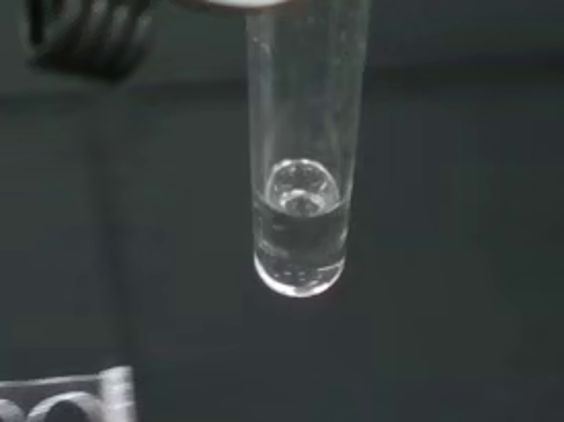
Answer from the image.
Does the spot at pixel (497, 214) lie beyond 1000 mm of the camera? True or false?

false

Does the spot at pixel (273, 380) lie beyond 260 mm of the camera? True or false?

true

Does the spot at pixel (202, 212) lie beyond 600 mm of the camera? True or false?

false

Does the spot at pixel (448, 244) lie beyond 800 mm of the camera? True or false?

false

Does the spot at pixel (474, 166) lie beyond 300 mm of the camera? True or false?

true

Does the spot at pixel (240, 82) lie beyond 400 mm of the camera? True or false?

true

